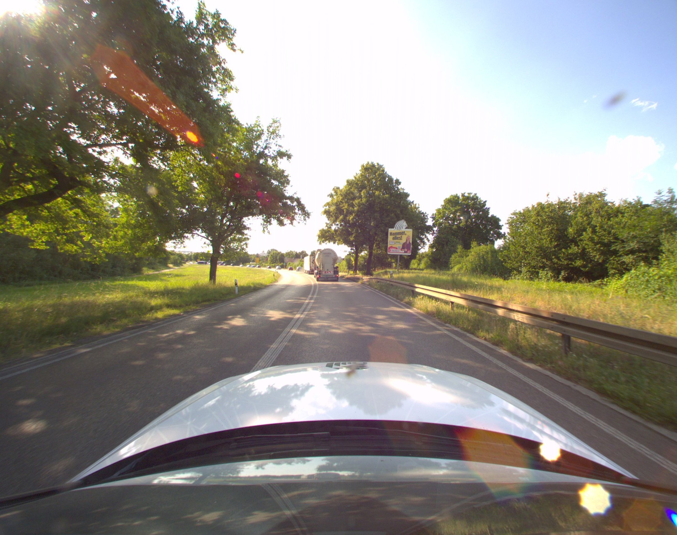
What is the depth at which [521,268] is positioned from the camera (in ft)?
65.1

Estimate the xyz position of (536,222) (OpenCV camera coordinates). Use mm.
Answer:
(13670, -3012, 17901)

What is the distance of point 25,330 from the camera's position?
617cm

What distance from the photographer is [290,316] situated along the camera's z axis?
314 inches

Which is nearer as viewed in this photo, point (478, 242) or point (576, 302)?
point (576, 302)

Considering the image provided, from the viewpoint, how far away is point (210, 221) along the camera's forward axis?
1771cm

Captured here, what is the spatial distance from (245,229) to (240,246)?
170 cm

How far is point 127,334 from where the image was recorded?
20.3 ft

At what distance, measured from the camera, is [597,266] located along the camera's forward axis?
60.2 ft

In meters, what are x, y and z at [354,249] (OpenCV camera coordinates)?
(1.40, -2.06, 31.97)

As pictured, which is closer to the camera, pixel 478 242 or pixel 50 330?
pixel 50 330

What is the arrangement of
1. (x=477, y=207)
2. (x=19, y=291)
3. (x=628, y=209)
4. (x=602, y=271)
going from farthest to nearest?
(x=477, y=207) → (x=19, y=291) → (x=602, y=271) → (x=628, y=209)

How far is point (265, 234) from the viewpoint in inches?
1176

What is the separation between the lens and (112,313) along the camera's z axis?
28.1 feet

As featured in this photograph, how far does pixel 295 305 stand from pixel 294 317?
2635 mm

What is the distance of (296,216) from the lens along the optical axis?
28567 millimetres

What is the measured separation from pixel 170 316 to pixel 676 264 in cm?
1911

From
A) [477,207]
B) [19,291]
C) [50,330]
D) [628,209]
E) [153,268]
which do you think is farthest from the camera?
[153,268]

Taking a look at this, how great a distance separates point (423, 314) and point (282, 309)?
5.04 metres

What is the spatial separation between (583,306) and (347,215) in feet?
86.8

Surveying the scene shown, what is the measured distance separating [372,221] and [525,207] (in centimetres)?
1431

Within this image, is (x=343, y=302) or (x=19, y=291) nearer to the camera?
(x=343, y=302)

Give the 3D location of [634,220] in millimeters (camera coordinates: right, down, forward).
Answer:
(15008, -2304, 13050)
